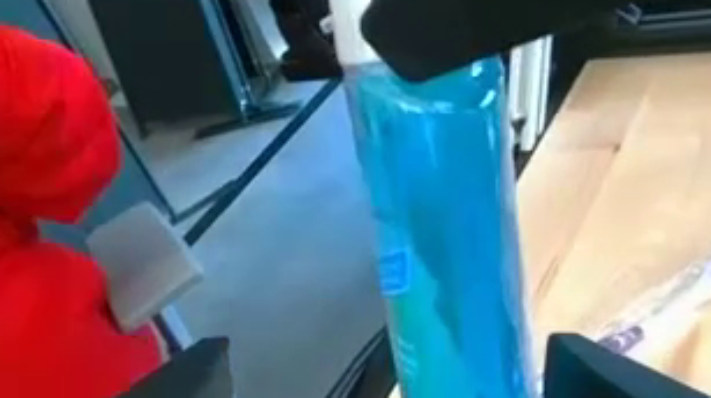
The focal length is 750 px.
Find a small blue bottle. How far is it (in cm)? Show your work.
Pixel: (431, 126)
Endpoints: (375, 218), (511, 193)
Span in the image = √((511 − 375)² + (218 − 193)²) = 138 px
Actual span ≈ 1.8 cm
Depth = focal length × actual span / span in the image = 750 × 1.8 / 138 = 9.8 cm
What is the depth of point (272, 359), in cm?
164.9
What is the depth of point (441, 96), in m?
0.092
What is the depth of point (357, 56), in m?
0.096
